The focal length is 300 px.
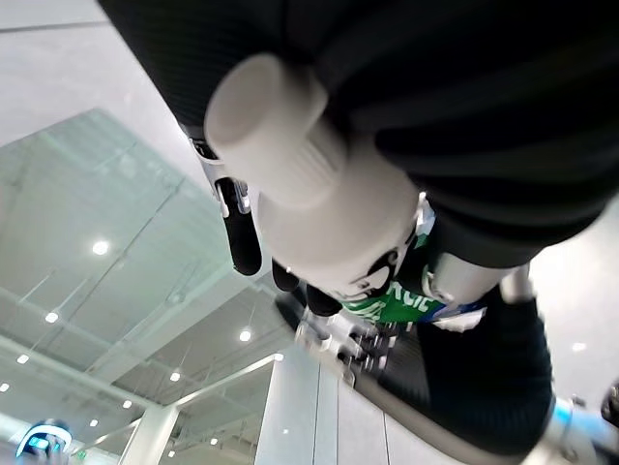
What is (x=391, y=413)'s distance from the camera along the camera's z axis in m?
0.182

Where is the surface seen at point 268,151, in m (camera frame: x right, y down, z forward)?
(-0.010, -0.020, 0.062)

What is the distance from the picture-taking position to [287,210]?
84mm

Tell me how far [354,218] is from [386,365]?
0.140 m

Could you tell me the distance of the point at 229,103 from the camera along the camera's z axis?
0.060 m

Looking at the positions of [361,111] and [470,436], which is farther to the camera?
[470,436]

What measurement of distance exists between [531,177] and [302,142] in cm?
4.1

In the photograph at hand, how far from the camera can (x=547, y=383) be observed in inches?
6.22

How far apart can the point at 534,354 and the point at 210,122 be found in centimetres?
18.3

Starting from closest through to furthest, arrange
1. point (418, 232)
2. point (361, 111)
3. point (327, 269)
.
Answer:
point (361, 111) < point (327, 269) < point (418, 232)

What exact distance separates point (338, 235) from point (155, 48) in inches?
2.19

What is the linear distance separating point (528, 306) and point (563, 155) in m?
0.148

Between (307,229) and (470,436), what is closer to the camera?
(307,229)

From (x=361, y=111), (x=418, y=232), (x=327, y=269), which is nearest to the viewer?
(x=361, y=111)

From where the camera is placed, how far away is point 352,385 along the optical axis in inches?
7.52

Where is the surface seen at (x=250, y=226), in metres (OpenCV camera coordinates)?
(-0.035, -0.013, 0.162)

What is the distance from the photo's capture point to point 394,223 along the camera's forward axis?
0.082m

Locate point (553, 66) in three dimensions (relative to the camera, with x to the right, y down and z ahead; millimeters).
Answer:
(26, -20, 33)

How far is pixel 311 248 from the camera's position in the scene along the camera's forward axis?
8.6 cm

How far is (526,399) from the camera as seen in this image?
156 mm

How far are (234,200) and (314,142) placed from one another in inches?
4.18

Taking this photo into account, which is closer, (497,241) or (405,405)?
(497,241)

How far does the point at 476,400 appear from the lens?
16.4cm
